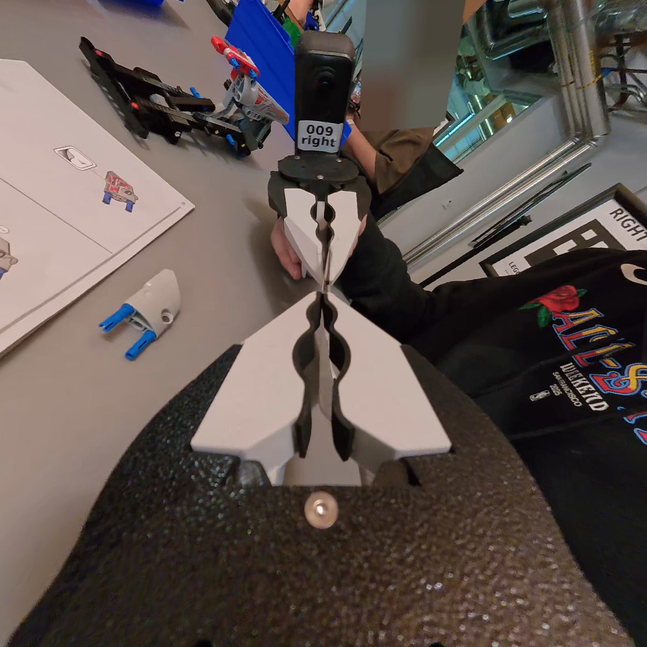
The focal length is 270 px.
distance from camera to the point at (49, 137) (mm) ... 169
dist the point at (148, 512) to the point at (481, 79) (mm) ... 6000
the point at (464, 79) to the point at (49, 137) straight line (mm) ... 6107
